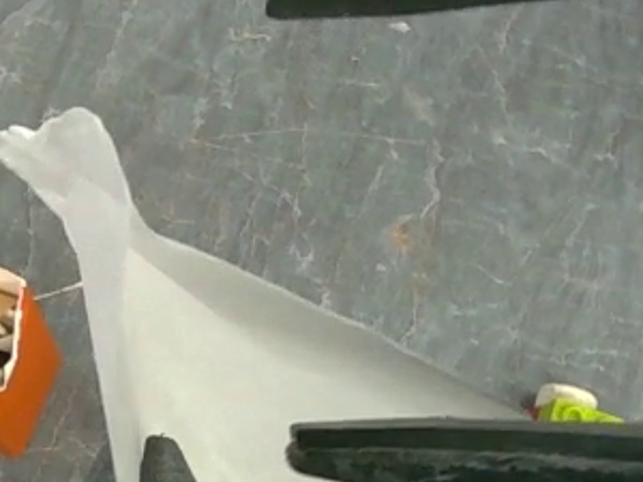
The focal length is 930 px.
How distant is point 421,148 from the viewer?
0.525 metres

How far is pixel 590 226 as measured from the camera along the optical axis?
52.4 centimetres

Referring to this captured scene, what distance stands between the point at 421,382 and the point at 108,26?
0.259m

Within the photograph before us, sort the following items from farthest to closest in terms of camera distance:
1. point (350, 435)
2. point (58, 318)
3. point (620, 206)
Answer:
point (620, 206) → point (58, 318) → point (350, 435)

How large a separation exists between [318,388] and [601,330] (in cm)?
14.8

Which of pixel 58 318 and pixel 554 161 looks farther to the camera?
pixel 554 161

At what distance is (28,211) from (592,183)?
0.987ft

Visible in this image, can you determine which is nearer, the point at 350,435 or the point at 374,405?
the point at 350,435

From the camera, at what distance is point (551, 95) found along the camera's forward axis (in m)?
0.550

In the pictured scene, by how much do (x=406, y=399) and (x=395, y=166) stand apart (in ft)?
0.417

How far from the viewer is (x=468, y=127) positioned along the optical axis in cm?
53.5

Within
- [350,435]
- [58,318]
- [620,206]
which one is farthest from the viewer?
[620,206]

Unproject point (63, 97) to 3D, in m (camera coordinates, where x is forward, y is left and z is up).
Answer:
(0.502, 0.142, 0.079)

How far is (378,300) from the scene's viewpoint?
19.27 inches

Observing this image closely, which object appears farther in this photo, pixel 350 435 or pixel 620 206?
pixel 620 206

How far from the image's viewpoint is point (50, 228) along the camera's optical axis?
1.558ft

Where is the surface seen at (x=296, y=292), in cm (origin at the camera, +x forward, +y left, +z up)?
(48.3, 1.4, -2.7)

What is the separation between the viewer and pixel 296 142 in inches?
20.26

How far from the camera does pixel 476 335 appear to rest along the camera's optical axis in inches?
19.35

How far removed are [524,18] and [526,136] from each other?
0.074 meters

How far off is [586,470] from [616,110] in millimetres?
496

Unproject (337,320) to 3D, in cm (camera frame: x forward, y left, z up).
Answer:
(47.8, -0.6, -4.1)

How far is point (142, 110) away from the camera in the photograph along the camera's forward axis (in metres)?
0.507
